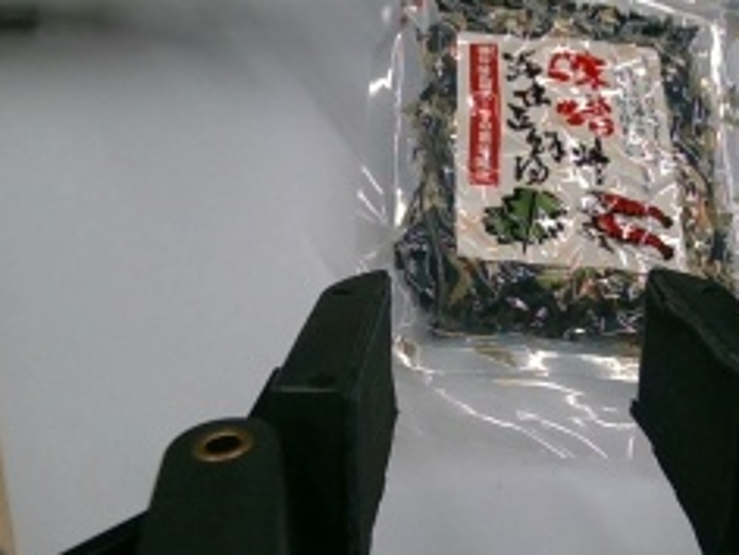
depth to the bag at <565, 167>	29cm
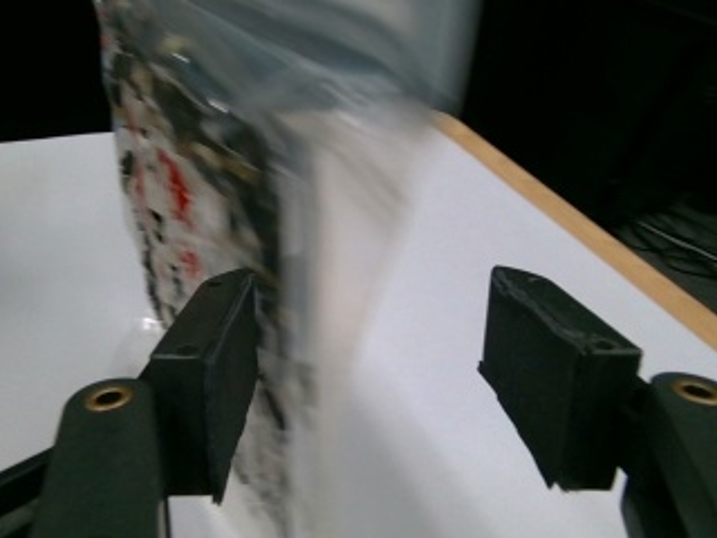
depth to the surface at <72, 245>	37cm
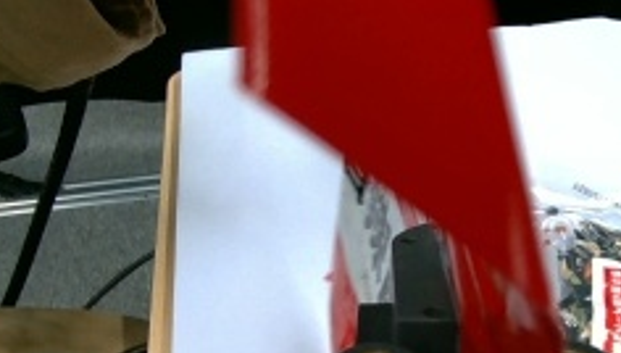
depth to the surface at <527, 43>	51cm
